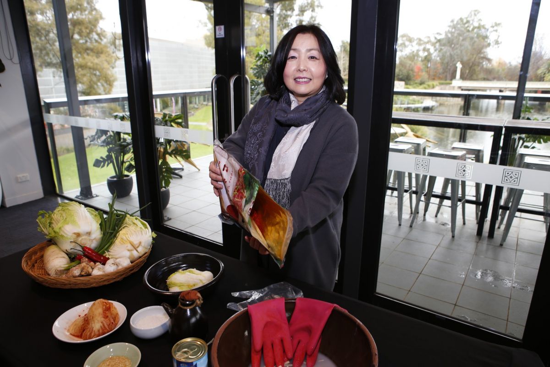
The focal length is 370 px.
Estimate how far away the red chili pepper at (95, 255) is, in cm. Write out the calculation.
Opposite edges: (81, 247), (107, 260)
True span ≈ 10.0 cm
Span in pixels = √((107 - 81)² + (260 - 247)²) = 29 px
Depth = focal length · true span / span in pixels = 370 · 10.0 / 29 = 127.6 cm
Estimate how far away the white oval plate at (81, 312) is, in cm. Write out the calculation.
Opposite edges: (52, 331), (126, 312)
True span ≈ 21.5 cm
Span in pixels = √((126 - 52)² + (331 - 312)²) = 76 px
Depth = focal length · true span / span in pixels = 370 · 21.5 / 76 = 104.7 cm
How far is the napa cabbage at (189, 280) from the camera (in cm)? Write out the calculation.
Opposite edges: (166, 283), (213, 274)
True span ≈ 14.8 cm
Span in pixels = √((213 - 166)² + (283 - 274)²) = 48 px
Depth = focal length · true span / span in pixels = 370 · 14.8 / 48 = 114.1 cm
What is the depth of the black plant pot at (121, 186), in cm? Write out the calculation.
Opposite edges: (106, 182), (133, 182)
True span ≈ 27.9 cm
Span in pixels = 133 - 106 = 27 px
Depth = focal length · true span / span in pixels = 370 · 27.9 / 27 = 382.3 cm
